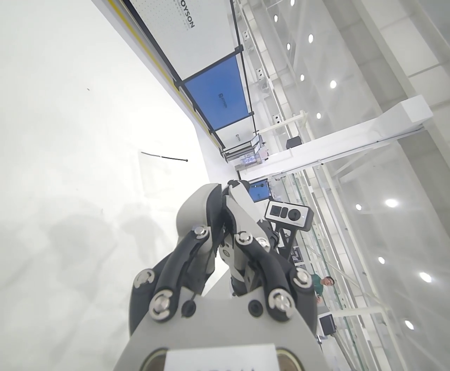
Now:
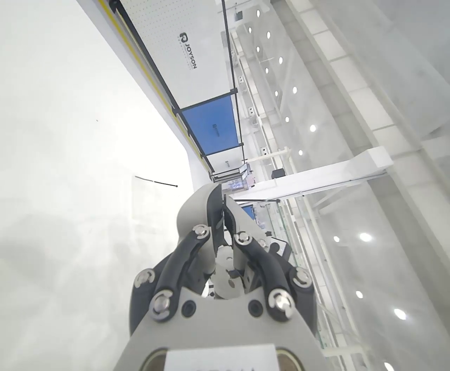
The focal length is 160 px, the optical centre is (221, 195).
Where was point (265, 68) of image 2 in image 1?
[274, 15]
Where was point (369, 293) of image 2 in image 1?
[393, 258]
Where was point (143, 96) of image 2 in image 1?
[137, 60]
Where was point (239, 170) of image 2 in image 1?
[251, 143]
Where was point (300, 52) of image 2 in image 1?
out of view
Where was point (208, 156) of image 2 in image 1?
[217, 132]
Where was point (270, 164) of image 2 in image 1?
[284, 133]
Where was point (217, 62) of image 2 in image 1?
[217, 16]
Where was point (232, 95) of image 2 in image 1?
[238, 55]
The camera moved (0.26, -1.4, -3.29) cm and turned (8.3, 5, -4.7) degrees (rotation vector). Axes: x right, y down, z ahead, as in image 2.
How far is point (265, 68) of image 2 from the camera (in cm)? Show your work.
In image 1: (274, 15)
Lens distortion: too large to triangulate
Depth by eye: about 477.5 cm
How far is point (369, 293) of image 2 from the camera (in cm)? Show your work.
In image 1: (393, 258)
Lens distortion: too large to triangulate
Depth by eye: about 295.8 cm
